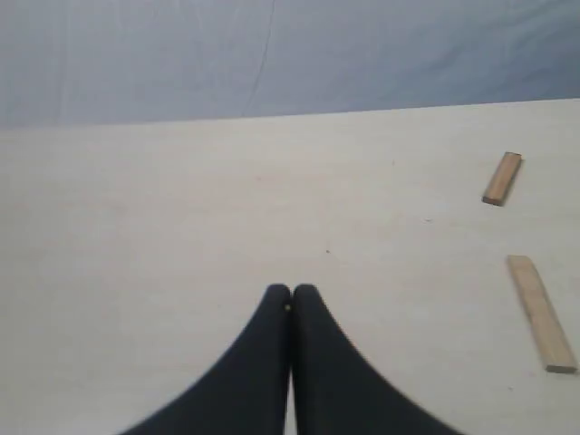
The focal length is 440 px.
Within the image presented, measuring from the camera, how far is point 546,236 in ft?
1.363

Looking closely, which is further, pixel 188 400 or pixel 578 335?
pixel 578 335

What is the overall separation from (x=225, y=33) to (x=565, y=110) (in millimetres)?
522

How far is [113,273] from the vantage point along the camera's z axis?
403mm

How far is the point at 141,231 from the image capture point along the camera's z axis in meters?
0.453

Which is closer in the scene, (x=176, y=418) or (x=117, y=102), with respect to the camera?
(x=176, y=418)

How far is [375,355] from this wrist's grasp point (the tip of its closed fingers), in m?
0.220

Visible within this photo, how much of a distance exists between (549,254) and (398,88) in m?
0.465

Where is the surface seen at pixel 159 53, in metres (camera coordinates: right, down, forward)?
(-0.208, -0.232, 0.722)

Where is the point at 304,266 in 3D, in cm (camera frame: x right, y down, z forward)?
(1.5, 6.2, 39.7)

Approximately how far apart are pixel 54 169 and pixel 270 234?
321 mm

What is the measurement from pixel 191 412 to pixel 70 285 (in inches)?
14.87

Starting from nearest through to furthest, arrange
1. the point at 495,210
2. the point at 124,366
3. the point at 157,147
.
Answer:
the point at 124,366 < the point at 495,210 < the point at 157,147

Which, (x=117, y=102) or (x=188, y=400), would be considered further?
(x=117, y=102)

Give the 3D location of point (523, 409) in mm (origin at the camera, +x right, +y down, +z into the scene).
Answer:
(146, 131, 279)

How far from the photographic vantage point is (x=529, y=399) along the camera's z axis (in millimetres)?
284

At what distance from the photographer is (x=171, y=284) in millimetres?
387

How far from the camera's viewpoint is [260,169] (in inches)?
21.57

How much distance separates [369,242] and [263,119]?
328 millimetres

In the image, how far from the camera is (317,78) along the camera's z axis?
2.518 feet

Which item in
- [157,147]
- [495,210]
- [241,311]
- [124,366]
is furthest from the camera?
[157,147]

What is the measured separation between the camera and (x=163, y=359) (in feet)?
1.061

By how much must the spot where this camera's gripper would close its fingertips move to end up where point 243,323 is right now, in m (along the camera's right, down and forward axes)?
(-0.037, 0.066, 0.227)

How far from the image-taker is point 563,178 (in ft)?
1.629

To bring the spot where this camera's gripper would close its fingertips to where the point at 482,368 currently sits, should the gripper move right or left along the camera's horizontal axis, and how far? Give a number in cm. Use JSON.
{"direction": "right", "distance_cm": 12.9}

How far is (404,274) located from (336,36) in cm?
48.2

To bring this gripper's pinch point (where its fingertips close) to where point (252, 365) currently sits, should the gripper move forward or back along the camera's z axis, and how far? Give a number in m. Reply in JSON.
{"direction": "back", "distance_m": 0.042}
